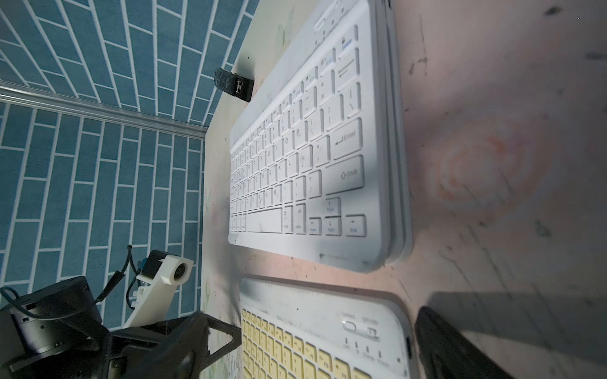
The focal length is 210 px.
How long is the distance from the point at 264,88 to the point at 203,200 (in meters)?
0.51

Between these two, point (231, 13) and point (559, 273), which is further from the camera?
point (231, 13)

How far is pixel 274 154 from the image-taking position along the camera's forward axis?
17.9cm

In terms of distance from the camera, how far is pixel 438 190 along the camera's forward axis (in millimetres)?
94

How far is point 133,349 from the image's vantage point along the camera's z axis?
197 millimetres

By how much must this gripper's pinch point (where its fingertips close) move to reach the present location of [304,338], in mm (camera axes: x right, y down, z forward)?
(-2, 52, 70)

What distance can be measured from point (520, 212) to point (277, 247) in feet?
0.45

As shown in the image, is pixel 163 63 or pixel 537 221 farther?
pixel 163 63

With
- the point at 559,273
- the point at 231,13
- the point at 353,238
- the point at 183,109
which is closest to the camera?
the point at 559,273

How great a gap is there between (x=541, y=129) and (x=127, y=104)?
0.78 meters

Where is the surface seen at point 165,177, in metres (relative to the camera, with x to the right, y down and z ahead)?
(-0.422, -0.052, 0.638)

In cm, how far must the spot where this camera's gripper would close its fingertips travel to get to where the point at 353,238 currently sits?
3.9

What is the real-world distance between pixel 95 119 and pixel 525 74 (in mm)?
826

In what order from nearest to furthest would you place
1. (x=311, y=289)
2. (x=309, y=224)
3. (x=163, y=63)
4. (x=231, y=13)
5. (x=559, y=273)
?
1. (x=559, y=273)
2. (x=309, y=224)
3. (x=311, y=289)
4. (x=231, y=13)
5. (x=163, y=63)

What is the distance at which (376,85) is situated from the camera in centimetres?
9.9

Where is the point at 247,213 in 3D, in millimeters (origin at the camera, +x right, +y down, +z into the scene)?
(-63, 18, 229)

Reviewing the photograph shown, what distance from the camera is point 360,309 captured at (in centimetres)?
12.4

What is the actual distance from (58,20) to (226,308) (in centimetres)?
53.4

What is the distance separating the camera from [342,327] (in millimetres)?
133

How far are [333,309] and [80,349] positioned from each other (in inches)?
10.62

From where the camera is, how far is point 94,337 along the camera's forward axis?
215 millimetres

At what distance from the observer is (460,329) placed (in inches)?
3.31

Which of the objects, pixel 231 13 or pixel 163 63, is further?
pixel 163 63

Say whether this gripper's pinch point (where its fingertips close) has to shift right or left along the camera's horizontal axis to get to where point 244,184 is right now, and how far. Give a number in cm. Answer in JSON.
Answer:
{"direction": "left", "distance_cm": 7.1}

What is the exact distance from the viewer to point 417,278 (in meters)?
0.10

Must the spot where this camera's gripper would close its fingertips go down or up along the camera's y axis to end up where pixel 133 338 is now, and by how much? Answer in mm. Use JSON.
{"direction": "down", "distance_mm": 75}

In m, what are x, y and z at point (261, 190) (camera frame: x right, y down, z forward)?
(-0.043, -0.005, 0.204)
